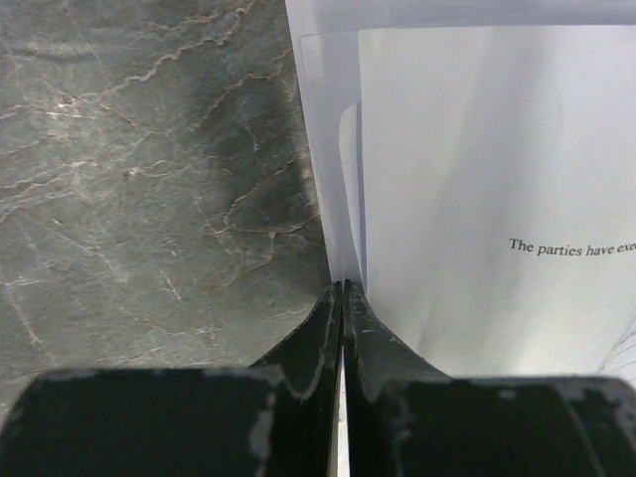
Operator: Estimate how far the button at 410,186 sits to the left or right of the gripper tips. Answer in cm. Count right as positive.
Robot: Not in this picture
